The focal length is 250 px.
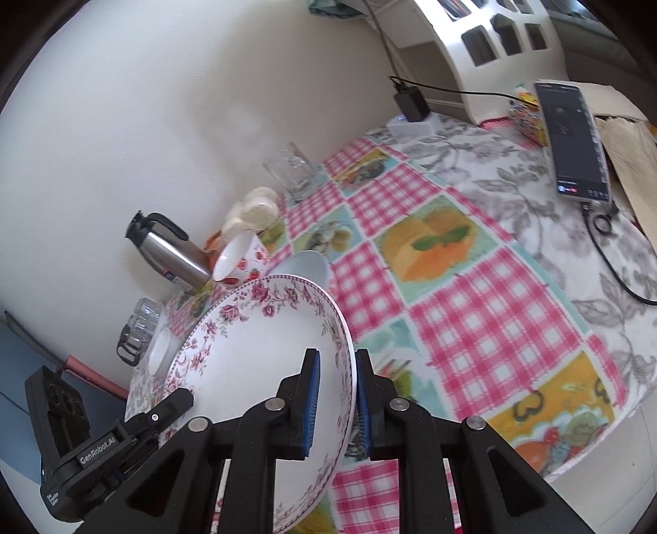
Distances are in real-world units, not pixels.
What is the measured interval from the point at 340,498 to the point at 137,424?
0.581 feet

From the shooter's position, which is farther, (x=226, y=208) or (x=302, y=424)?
(x=226, y=208)

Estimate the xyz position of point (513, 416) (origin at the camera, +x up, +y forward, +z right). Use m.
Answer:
(-0.093, 0.133, 0.133)

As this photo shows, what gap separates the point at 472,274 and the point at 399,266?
0.277 ft

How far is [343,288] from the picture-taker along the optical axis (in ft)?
1.02

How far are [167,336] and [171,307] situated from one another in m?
0.31

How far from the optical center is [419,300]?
0.24m

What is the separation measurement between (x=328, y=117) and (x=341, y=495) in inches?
28.96

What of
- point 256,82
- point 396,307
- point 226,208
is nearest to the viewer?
point 396,307

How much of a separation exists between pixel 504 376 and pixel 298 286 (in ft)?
0.56

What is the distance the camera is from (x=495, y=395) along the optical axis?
151 mm

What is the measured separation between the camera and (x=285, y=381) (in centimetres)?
9.9

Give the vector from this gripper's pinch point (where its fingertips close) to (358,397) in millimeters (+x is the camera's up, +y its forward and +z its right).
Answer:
(-6, -37, 9)

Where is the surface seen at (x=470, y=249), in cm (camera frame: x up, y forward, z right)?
(4.2, 23.0, 14.1)

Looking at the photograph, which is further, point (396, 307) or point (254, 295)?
point (396, 307)

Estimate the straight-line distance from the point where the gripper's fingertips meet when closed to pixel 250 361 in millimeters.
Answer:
86

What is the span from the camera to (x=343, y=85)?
489 mm

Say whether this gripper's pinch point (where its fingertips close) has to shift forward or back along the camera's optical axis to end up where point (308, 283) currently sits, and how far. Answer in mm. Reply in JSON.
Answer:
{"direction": "forward", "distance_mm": 26}

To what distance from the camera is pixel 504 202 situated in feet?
0.75

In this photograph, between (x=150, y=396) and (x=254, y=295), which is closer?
(x=254, y=295)

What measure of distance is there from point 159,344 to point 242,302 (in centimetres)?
45.8

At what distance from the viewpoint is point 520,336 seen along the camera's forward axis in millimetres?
160

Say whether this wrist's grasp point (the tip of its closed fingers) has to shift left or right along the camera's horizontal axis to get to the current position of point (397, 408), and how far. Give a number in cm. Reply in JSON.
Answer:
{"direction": "right", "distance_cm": 2.0}

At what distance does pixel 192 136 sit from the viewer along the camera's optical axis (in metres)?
0.50

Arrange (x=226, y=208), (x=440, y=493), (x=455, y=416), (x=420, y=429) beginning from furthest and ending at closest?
(x=226, y=208), (x=455, y=416), (x=420, y=429), (x=440, y=493)

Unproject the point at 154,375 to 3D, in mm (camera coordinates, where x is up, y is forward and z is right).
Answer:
(-176, 405, -368)

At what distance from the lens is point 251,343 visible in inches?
7.50
